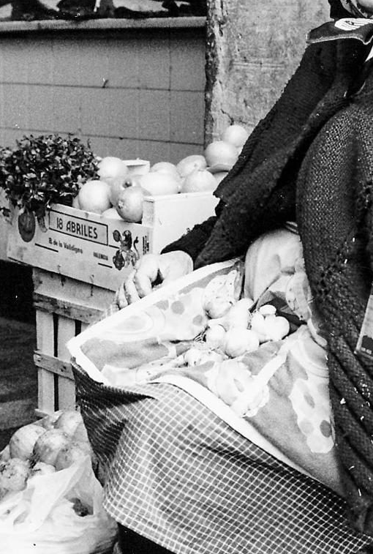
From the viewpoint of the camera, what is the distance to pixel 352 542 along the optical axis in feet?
8.15

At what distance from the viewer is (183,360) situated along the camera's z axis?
2.64 meters

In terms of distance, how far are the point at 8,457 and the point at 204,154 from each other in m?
1.31

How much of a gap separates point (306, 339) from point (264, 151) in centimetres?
60

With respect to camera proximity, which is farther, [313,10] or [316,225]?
[313,10]

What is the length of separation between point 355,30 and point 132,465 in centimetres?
112

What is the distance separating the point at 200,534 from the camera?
239cm

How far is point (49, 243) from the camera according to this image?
4.00 meters

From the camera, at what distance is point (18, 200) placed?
13.3 ft

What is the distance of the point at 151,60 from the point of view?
20.5 ft

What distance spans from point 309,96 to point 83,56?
409 centimetres

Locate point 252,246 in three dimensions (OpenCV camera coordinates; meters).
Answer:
(0.17, -0.08, 2.82)

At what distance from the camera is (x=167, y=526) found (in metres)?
2.36

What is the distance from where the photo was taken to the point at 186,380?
7.80 ft

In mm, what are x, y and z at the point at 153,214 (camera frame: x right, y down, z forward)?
(-104, -198, 3533)

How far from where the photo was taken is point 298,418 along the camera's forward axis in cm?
232

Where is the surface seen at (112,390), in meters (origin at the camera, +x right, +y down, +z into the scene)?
(-0.16, 0.25, 2.44)

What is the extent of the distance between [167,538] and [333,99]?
3.53 ft

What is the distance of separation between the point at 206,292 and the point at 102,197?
1186 mm

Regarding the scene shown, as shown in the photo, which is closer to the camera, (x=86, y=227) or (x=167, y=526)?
(x=167, y=526)

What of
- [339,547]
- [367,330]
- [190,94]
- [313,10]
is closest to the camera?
[367,330]

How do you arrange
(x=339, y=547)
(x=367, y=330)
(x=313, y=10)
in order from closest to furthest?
1. (x=367, y=330)
2. (x=339, y=547)
3. (x=313, y=10)
